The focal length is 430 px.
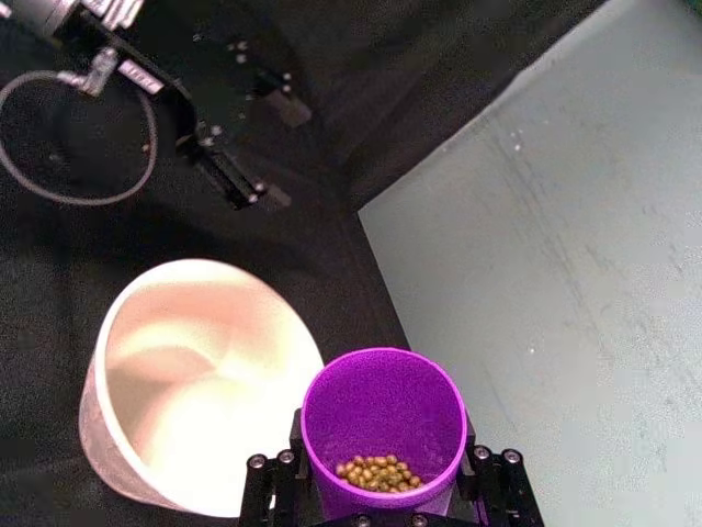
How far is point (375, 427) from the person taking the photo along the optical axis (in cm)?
16.8

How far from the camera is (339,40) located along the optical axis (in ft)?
2.399

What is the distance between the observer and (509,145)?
2.513 feet

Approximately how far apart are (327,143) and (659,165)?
484 millimetres

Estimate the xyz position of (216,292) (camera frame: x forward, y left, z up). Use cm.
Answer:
(26.8, 8.3, -1.7)

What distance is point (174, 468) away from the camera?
0.795 feet

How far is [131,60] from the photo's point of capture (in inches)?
9.18

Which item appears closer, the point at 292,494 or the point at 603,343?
the point at 292,494

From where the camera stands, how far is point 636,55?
657 millimetres

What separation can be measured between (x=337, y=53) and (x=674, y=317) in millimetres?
663

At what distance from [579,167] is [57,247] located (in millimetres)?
709

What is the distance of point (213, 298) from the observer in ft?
0.885

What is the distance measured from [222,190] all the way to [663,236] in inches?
24.54

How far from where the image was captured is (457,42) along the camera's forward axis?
2.384ft

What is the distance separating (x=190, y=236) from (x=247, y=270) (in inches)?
2.27

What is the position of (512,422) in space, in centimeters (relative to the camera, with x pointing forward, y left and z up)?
(71.2, -27.0, -26.1)

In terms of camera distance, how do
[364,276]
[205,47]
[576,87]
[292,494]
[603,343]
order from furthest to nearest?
[576,87] → [603,343] → [364,276] → [205,47] → [292,494]

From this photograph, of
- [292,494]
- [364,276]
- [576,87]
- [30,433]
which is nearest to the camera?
[292,494]

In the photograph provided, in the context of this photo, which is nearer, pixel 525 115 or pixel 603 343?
pixel 603 343

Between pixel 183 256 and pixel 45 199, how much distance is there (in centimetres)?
9.8

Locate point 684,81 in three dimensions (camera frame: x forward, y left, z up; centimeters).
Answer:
(61.5, -48.1, 26.2)

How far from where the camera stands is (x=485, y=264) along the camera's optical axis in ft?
2.524
